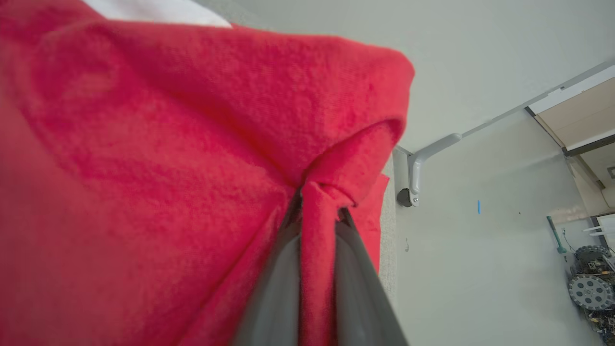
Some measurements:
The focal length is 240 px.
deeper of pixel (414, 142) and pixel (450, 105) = pixel (414, 142)
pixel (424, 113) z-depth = 67 cm
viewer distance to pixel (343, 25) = 51 cm
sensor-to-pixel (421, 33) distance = 50 cm
